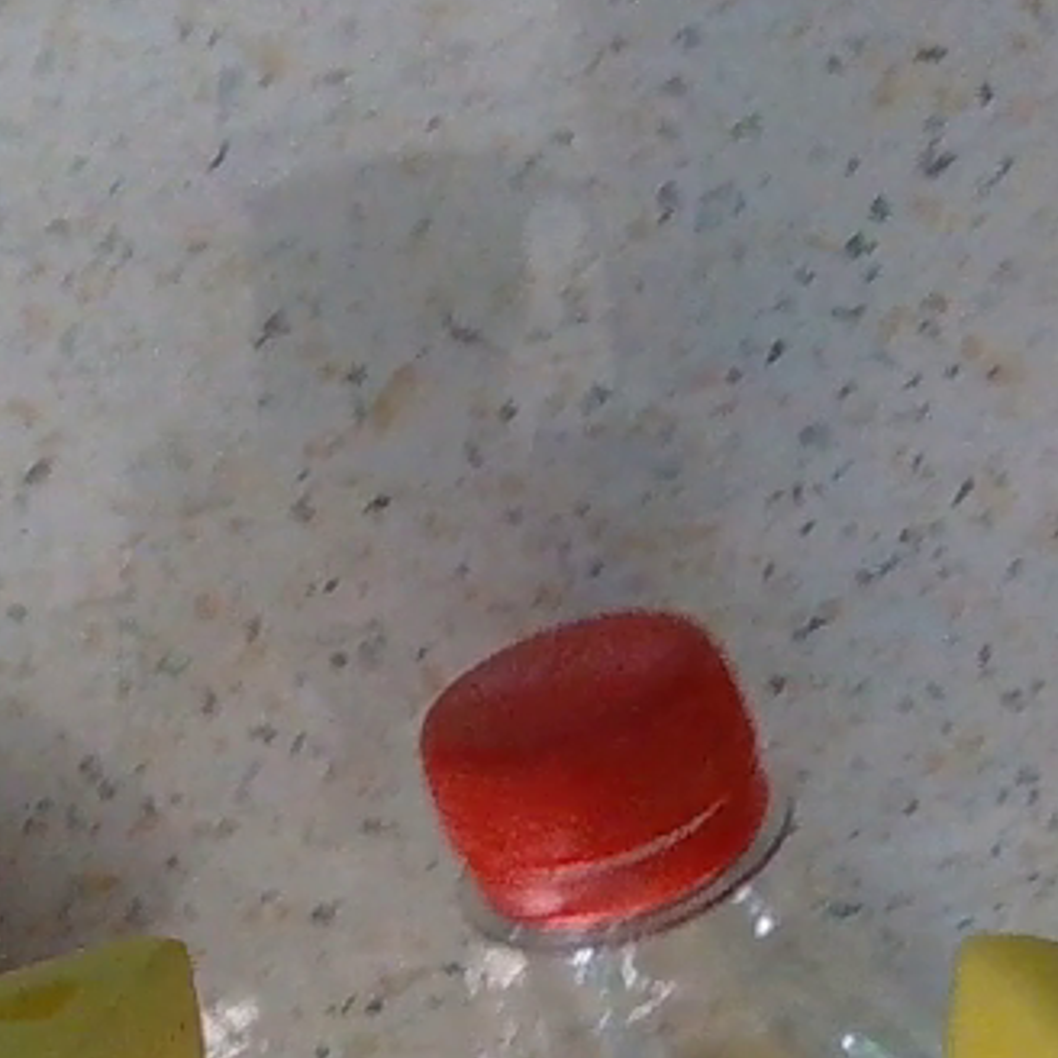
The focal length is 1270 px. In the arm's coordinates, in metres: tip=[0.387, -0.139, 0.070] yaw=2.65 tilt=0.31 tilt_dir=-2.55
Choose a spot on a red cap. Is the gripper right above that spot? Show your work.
Red cap: at (595, 775)
Where the gripper would land: (546, 909)
Error right in the picture ≈ 0.004 m
Error up in the picture ≈ 0.011 m
Picture right, in the arm's axes = (cos(yaw), sin(yaw)) = (cos(2.65), sin(2.65)) = (-0.882, 0.472)
Picture up, in the arm's axes = (-sin(yaw), cos(yaw)) = (-0.472, -0.882)
Move = error right × picture right + error up × picture up = 0.004 × (-0.882, 0.472) + 0.011 × (-0.472, -0.882) = (-0.009, -0.008) m
Target = tip + move = (0.387, -0.139) + (-0.009, -0.008) = (0.378, -0.147) m
Distance to move = √((-0.009)² + (-0.008)²) = 0.012 m
Lined up (within 0.02 m)? 0.012 < 0.02, so yes
